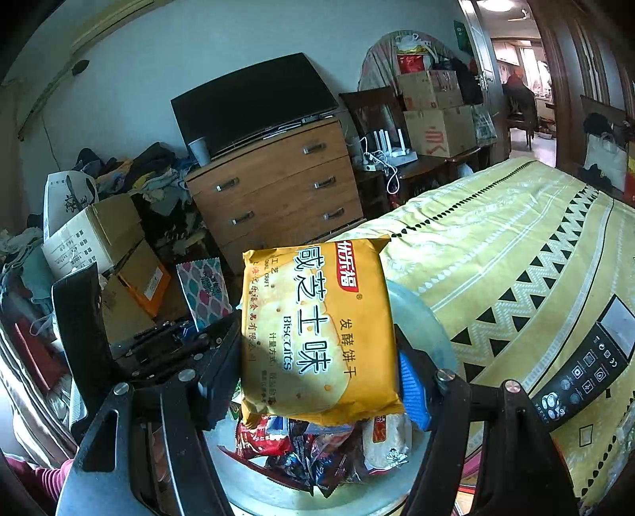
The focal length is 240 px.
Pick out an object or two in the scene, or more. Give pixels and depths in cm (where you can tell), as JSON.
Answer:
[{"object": "black remote", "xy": [587, 361]}, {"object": "yellow biscuit pack", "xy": [317, 329], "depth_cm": 10.2}]

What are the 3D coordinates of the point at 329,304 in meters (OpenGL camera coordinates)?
(0.006, -0.018, -0.108)

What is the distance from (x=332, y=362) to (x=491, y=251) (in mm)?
535

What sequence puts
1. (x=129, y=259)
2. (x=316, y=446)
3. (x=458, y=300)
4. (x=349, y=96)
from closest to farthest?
(x=316, y=446), (x=458, y=300), (x=129, y=259), (x=349, y=96)

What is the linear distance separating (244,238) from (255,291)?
1.064 metres

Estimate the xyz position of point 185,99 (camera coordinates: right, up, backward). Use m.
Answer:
(-0.721, 0.904, -0.956)

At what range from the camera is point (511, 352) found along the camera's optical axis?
0.927 ft

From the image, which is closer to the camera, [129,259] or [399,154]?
[129,259]

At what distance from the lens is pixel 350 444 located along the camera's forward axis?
205 millimetres

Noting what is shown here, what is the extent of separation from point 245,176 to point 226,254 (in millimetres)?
380

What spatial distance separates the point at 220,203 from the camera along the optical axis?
3.295 ft

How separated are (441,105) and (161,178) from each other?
165.4 centimetres

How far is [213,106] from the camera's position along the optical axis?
3.276 feet

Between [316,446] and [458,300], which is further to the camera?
[458,300]

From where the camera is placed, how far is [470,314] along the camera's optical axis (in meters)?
0.367

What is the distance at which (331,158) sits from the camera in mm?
1092

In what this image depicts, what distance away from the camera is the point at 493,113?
54.88 inches

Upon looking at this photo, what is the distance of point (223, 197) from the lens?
99.5 centimetres
